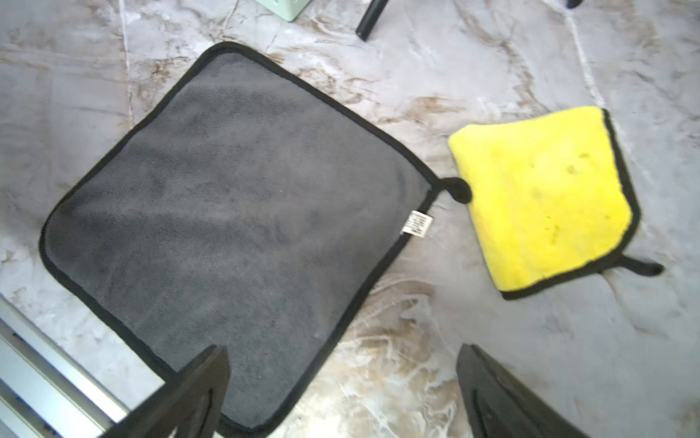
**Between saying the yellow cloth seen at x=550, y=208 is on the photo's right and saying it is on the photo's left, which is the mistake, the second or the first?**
the second

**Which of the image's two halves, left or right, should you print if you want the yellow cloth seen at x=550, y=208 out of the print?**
left

